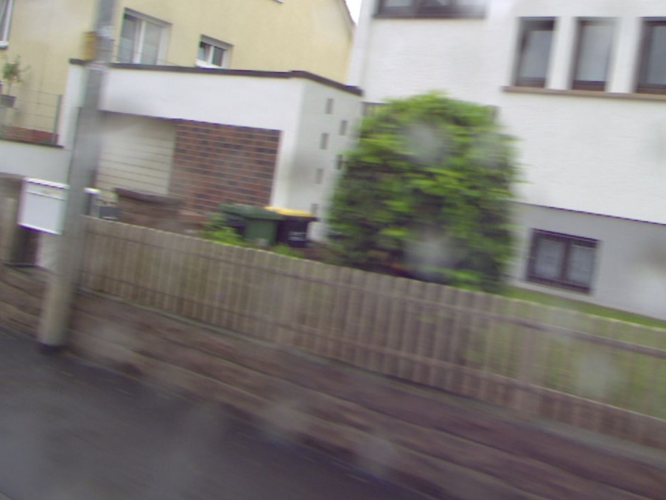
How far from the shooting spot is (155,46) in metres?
18.3

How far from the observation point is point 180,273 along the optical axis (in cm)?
511

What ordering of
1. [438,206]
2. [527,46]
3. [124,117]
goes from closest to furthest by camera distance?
[438,206] → [527,46] → [124,117]

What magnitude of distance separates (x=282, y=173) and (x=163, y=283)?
5.29m

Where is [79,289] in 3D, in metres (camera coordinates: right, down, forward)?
(-1.83, 0.27, 5.82)

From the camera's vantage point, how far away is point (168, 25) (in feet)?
58.0

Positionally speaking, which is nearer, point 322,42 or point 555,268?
point 555,268

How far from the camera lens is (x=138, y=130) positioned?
13397mm

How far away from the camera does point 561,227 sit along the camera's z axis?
8720 millimetres

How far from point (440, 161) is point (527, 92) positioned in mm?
5616

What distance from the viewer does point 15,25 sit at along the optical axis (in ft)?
54.6

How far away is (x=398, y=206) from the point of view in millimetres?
3993

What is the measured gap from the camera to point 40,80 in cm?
1583

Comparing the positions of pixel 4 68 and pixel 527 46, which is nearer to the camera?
pixel 527 46

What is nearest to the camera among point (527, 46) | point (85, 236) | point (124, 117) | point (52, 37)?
point (85, 236)

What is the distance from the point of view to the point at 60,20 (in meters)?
15.8

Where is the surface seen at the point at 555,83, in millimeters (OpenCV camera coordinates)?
(2821, -2024, 8825)

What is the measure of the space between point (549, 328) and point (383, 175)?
221 cm

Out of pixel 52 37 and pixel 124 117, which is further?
pixel 52 37

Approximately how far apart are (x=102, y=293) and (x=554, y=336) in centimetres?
334

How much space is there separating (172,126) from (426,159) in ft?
31.1

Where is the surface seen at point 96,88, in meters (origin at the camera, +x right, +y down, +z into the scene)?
(-1.66, -1.12, 5.55)

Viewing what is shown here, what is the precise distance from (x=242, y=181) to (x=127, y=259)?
5.67m
